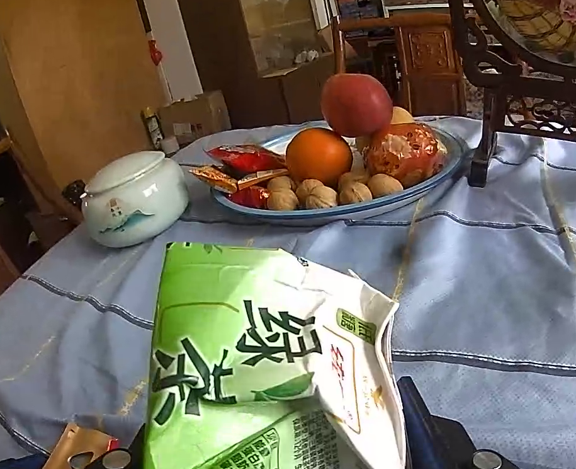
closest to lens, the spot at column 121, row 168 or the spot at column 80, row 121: the spot at column 121, row 168
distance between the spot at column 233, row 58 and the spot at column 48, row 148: 4 feet
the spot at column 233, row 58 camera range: 7 feet
